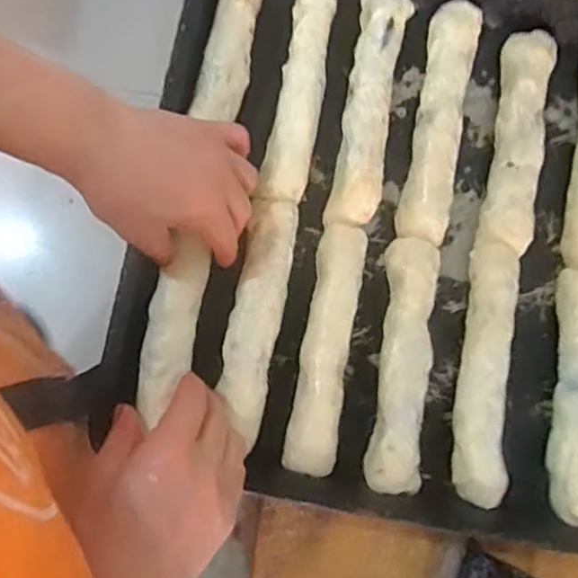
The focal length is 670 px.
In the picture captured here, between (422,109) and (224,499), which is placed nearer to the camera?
(224,499)

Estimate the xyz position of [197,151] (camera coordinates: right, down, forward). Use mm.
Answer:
(-55, -82, 391)

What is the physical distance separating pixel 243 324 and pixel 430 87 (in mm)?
230

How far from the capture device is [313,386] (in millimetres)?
471

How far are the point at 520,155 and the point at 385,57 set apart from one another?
126 millimetres

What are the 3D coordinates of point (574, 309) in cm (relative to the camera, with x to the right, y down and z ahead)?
(21.6, 1.4, 51.3)

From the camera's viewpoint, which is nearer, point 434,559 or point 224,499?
point 224,499

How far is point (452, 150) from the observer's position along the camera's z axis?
497 millimetres

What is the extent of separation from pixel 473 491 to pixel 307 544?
0.404ft

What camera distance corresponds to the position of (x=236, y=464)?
0.415m

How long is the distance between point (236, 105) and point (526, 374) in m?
0.301

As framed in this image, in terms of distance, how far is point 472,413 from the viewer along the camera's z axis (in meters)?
0.487

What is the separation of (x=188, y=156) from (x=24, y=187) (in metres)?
0.992

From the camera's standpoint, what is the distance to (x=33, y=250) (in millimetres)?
1290

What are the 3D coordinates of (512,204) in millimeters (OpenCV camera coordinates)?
(169, -65, 504)

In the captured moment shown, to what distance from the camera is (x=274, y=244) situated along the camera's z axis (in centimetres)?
47.3

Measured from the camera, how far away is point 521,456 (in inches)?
20.28

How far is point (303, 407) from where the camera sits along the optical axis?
1.548 ft

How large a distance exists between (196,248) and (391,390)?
17.0 centimetres

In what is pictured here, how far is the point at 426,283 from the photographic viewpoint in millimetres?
491

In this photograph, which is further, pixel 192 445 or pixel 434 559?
pixel 434 559
